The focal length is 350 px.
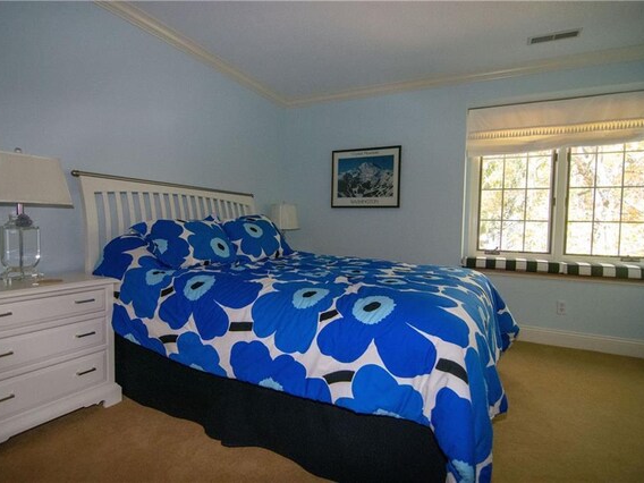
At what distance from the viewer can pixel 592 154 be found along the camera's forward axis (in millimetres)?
3135

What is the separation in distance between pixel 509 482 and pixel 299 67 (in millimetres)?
3220

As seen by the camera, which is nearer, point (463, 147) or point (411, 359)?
point (411, 359)

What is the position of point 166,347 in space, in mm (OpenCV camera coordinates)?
(-778, 527, 1702)

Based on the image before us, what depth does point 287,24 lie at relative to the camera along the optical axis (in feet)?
8.05

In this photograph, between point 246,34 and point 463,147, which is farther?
point 463,147

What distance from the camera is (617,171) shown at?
10.1 feet

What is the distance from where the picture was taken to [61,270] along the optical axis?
2033mm

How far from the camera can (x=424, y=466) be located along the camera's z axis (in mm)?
1199

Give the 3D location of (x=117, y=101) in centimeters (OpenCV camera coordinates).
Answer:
(-138, -94, 229)

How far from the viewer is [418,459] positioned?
47.3 inches

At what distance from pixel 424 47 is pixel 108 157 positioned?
8.18 ft

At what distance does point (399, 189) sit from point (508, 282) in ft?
4.43

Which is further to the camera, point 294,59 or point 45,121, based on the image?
point 294,59

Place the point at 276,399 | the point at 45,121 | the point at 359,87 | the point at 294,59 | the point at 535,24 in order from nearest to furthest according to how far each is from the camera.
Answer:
the point at 276,399 → the point at 45,121 → the point at 535,24 → the point at 294,59 → the point at 359,87

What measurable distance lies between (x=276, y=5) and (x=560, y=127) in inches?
101

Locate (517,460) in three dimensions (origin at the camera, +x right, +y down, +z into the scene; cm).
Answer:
(86, 97, 156)

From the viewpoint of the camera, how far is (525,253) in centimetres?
338

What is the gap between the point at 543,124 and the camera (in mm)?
3116

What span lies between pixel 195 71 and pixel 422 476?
3135 mm

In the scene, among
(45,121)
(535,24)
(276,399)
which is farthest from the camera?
(535,24)

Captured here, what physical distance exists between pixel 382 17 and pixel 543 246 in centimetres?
248

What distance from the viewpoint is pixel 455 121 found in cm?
336
